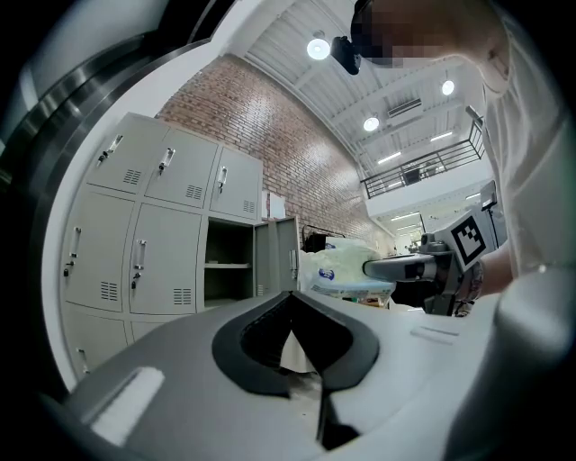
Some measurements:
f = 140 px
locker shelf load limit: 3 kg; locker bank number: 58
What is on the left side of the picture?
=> It's a set of grey metal lockers.
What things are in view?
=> Lockers, brick wall, ceiling lights, railing, person, black-and-white marker
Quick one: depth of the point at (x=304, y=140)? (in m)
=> It's 2.38 metres away.
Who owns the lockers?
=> The photo doesn't show who owns them.
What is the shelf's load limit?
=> The locker shelf's load limit is 3 kg.
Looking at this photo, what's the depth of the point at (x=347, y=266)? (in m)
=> Estimated at 0.20 metres.
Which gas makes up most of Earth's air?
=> Nitrogen
